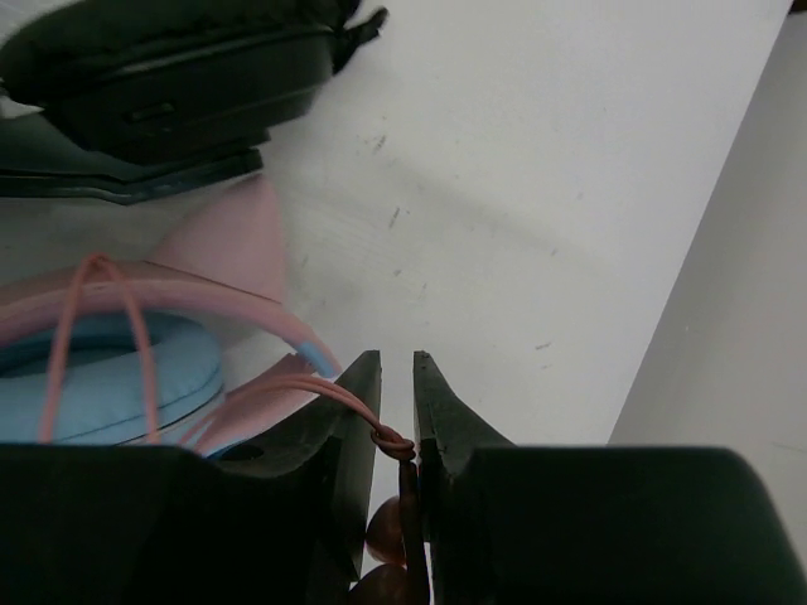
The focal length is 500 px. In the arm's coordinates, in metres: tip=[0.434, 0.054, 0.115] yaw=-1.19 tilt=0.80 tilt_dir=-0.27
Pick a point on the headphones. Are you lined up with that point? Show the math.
Headphones: at (158, 95)
Where the gripper would land if it went straight down: (290, 292)
Error right in the picture ≈ -0.053 m
Error up in the picture ≈ 0.075 m
Picture right, in the arm's axes = (cos(yaw), sin(yaw)) = (cos(-1.19), sin(-1.19)) = (0.372, -0.928)
Picture up, in the arm's axes = (-sin(yaw), cos(yaw)) = (0.928, 0.372)
Move = error right · picture right + error up · picture up = -0.053 · (0.372, -0.928) + 0.075 · (0.928, 0.372) = (0.050, 0.077) m
New position = tip + move = (0.434, 0.054) + (0.050, 0.077) = (0.484, 0.131) m
Length of the move = √(0.050² + 0.077²) = 0.092 m
Lined up (within 0.02 m)? 0.092 ≥ 0.02, so no
